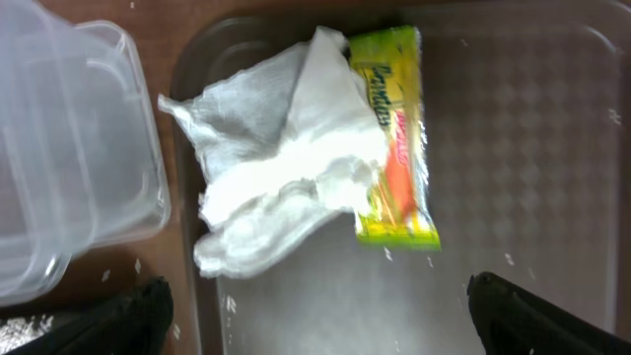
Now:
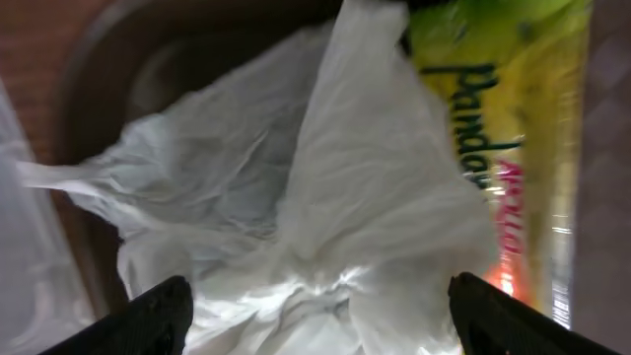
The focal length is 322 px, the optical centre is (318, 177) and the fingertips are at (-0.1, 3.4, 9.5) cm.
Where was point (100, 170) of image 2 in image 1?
[191, 108]
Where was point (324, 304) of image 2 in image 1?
[301, 185]
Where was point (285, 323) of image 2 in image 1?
[282, 198]
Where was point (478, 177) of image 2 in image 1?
[384, 119]
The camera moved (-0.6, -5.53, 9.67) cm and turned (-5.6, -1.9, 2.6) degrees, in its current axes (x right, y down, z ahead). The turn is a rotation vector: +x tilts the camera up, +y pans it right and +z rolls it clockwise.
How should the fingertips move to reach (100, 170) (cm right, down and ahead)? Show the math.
Match in image 1: (191, 108)
Lens distortion: small
Without the rotation = (191, 108) rotated by (5.6, 1.9, -2.6) degrees = (196, 81)
Shift in x = 196 - 100 = 96 px
Pixels from centre = 196 - 318 = -122 px
Depth = (focal length × move right - pixels from centre × move ahead) / shift = (322 × (-0.6) - (-122) × 9.67) / 96 = (-193.2 - (-1179.74)) / 96 = 986.54 / 96 = 10.3 cm
Right of the camera = (x - centre x) × depth / focal length = (100 - 318) × 10.3 / 322 = -7.0 cm
Down from the camera = (y - centre y) × depth / focal length = (170 - 177) × 10.3 / 322 = -0.2 cm
Offset = (right, down, depth) - fingertips = (-7.0, -0.2, 10.3) - (-0.1, 3.4, 9.5) = (-6.9, -3.6, 0.8) cm
Would closing now pinch that exact spot? no
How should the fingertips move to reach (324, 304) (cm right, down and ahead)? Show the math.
Match in image 1: (301, 185)
Lens distortion: small
Without the rotation = (301, 185) rotated by (5.6, 1.9, -2.6) degrees = (311, 154)
Shift in y = 154 - 304 = -150 px
Pixels from centre = 154 - 177 = -23 px
Depth = (focal length × move down - pixels from centre × move ahead) / shift = (322 × (-5.53) - (-23) × 9.67) / (-150) = (-1780.66 - (-222.41)) / (-150) = -1558.25 / (-150) = 10.4 cm
Right of the camera = (x - centre x) × depth / focal length = (324 - 318) × 10.4 / 322 = 0.2 cm
Down from the camera = (y - centre y) × depth / focal length = (304 - 177) × 10.4 / 322 = 4.1 cm
Offset = (right, down, depth) - fingertips = (0.2, 4.1, 10.4) - (-0.1, 3.4, 9.5) = (0.3, 0.7, 0.9) cm
Would closing now pinch that exact spot? maybe
